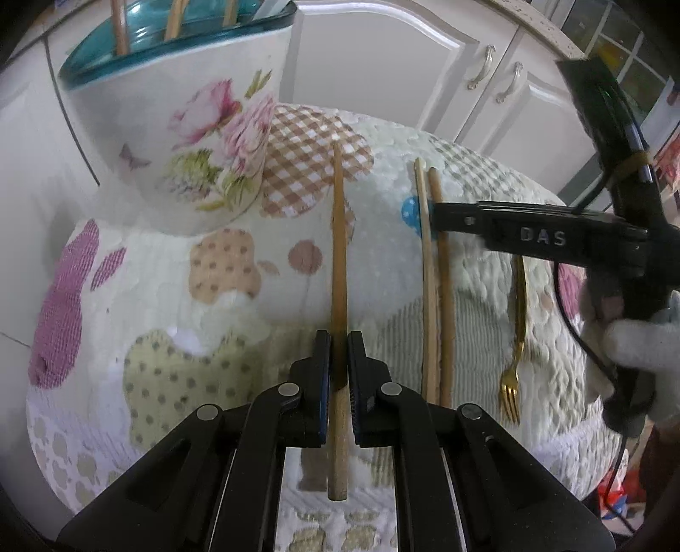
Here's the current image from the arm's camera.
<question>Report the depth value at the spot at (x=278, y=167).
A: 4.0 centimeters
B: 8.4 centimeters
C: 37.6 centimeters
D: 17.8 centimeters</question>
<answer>D</answer>
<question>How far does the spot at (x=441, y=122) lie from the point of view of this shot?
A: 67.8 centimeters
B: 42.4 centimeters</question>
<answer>B</answer>
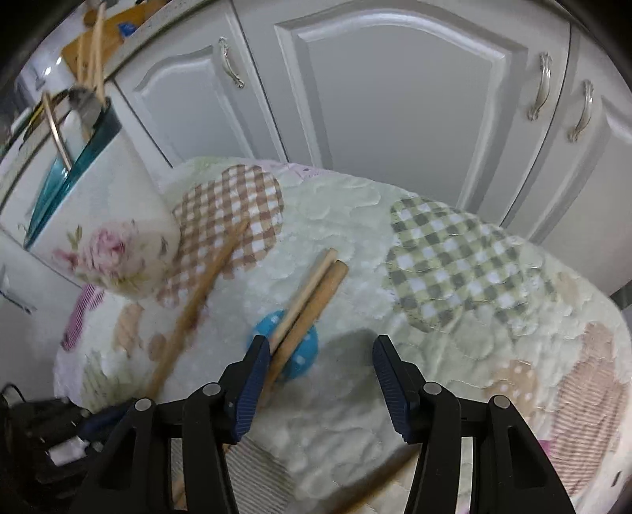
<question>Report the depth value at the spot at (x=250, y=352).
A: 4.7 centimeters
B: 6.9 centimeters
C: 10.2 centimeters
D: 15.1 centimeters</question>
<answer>C</answer>
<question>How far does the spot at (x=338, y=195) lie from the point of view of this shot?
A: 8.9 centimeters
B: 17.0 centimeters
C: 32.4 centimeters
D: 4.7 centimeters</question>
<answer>B</answer>
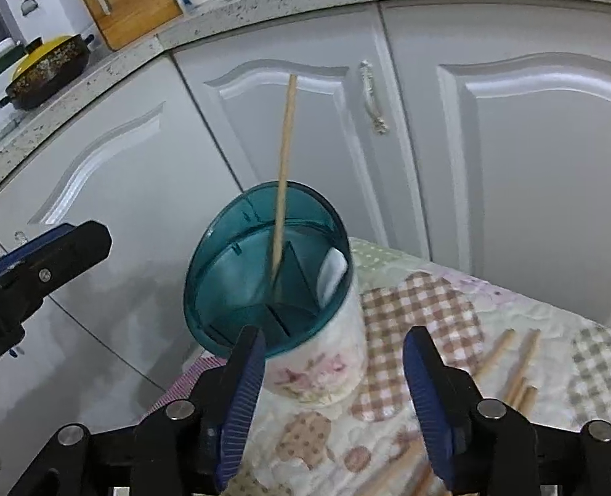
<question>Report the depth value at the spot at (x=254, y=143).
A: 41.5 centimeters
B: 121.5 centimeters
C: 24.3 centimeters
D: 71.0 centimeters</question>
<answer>D</answer>
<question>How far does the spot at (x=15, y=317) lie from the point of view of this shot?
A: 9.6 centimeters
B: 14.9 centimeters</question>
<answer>A</answer>
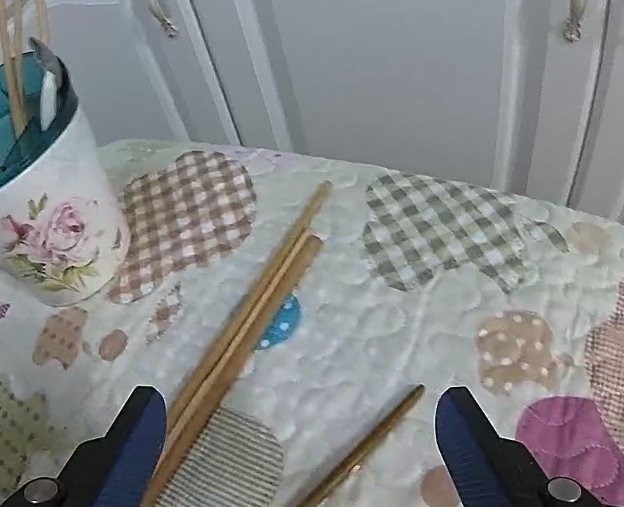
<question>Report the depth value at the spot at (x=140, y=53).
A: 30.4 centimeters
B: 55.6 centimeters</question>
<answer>B</answer>
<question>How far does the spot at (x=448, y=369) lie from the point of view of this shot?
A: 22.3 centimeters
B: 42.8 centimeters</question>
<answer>A</answer>
